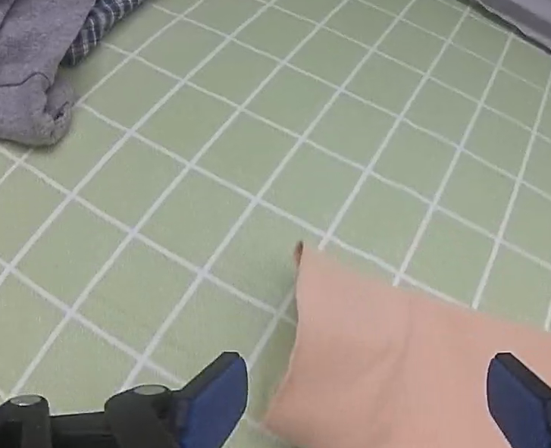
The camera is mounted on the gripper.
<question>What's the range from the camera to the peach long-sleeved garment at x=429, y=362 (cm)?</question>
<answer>Depth: 23.3 centimetres.</answer>
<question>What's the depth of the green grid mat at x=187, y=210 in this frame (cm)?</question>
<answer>Depth: 26.4 centimetres.</answer>
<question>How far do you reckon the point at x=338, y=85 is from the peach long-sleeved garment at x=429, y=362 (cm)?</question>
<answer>Just about 17.0 centimetres.</answer>
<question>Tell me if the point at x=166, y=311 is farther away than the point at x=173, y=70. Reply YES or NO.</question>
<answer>NO.</answer>
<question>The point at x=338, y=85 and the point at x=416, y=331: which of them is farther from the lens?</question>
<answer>The point at x=338, y=85 is farther.</answer>
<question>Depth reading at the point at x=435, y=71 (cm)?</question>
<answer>The camera is 34.1 centimetres from the point at x=435, y=71.</answer>
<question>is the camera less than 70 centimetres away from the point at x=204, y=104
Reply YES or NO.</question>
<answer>YES.</answer>
